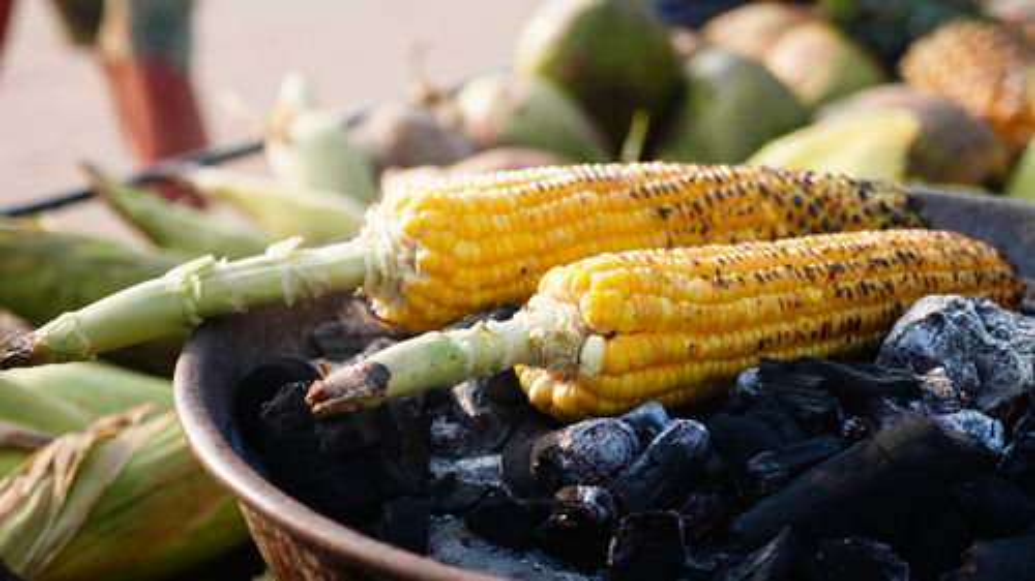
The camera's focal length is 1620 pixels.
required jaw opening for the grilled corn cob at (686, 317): 2.0 in
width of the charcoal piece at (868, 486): 1.2 in
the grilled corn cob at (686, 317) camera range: 21.7 in
